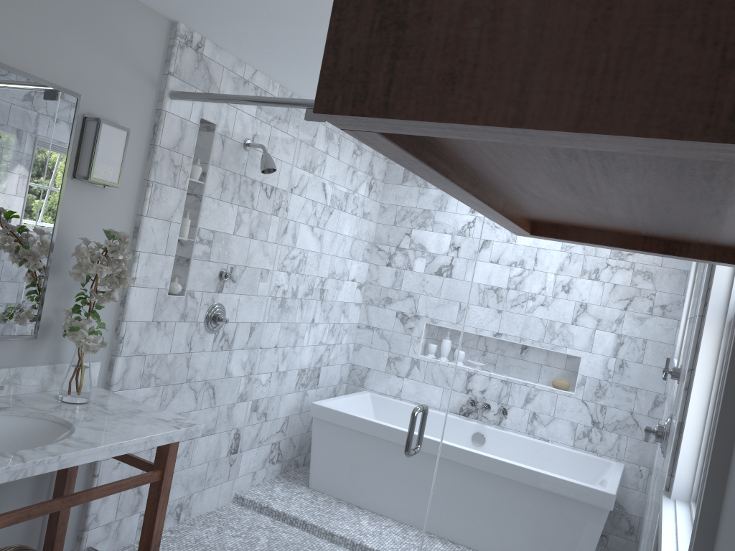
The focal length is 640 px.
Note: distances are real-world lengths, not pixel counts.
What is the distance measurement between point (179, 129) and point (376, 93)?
650cm

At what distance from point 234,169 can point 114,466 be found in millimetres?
2972

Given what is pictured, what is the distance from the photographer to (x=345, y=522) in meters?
4.82

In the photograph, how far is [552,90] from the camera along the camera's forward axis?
0.36m

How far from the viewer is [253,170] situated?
6.44m

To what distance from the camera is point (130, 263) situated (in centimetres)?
288

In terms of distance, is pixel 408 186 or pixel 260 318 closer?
pixel 260 318

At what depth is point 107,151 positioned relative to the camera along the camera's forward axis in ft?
8.45

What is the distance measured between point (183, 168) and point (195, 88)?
3.39m

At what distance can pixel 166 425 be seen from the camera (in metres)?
2.45

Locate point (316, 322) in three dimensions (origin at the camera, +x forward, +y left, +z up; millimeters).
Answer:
(6163, 490, -455)

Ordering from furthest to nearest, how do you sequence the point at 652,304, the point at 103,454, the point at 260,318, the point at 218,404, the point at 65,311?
1. the point at 652,304
2. the point at 260,318
3. the point at 218,404
4. the point at 65,311
5. the point at 103,454

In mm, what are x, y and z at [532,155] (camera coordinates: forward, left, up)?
(518, -135, 98)

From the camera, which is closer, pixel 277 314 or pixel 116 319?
pixel 116 319

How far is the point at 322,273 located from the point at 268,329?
924mm

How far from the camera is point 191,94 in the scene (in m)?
2.83

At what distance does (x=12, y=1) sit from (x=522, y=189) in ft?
7.38

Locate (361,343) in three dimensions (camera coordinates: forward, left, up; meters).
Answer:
(6.51, 0.06, -0.69)

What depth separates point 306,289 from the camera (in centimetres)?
619

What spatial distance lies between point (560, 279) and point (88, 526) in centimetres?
497

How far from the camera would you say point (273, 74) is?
11.2 feet

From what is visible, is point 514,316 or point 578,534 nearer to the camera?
point 578,534

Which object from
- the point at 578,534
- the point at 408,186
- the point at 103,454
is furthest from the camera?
the point at 408,186
